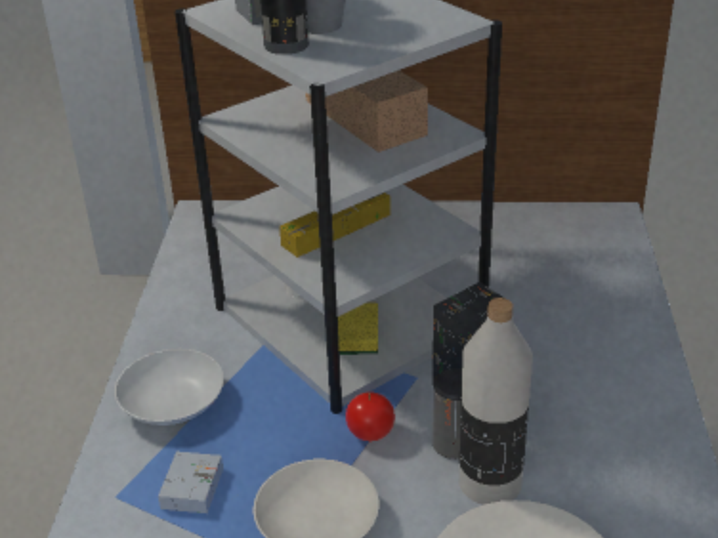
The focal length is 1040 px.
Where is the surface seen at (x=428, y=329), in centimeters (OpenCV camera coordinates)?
(11.5, 9.9, 171.1)

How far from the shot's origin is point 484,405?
1.32m

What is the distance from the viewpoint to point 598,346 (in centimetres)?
169.1

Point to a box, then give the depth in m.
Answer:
[344, 224], 1.618 m

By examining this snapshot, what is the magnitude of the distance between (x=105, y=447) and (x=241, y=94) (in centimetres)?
74.7

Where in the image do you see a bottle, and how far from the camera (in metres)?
[495, 407], 1.317 metres

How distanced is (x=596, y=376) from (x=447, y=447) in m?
0.30

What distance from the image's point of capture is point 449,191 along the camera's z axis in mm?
2058

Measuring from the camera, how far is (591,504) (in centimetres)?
141.8

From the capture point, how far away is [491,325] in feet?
4.21

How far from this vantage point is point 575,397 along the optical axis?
1.59 m

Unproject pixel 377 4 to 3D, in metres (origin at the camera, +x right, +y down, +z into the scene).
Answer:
(0.026, -0.380, 1.491)

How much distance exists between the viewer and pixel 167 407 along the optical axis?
159.6 centimetres

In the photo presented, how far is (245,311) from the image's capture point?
5.791ft

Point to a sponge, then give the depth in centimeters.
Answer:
(359, 331), 166.8 centimeters
